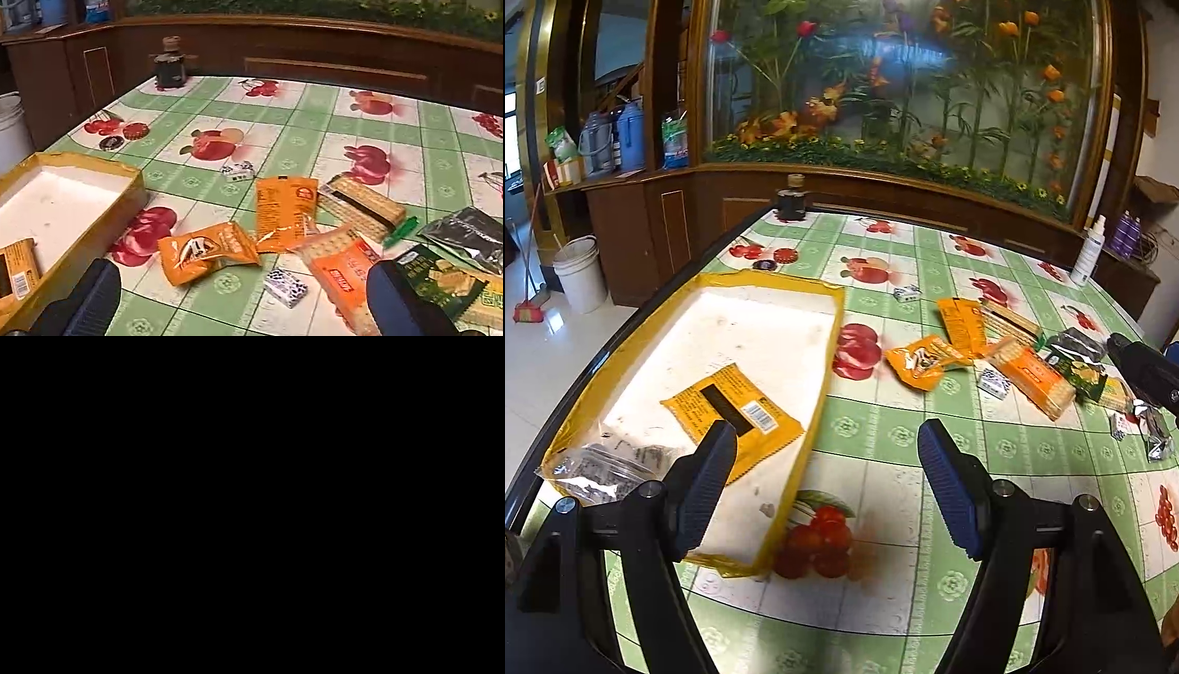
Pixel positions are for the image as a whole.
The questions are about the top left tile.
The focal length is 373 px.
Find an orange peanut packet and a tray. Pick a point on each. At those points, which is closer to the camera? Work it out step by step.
Orange peanut packet: at (207, 252), depth ≈ 31.0 cm
Tray: at (86, 168), depth ≈ 41.4 cm
Compare the depths: 31.0 < 41.4
Answer: orange peanut packet
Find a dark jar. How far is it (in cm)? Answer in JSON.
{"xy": [170, 64], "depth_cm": 66.4}
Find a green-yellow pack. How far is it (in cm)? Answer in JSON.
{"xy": [468, 292], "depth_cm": 24.2}
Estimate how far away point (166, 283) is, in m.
0.31
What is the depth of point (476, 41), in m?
1.05
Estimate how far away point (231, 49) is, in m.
1.34
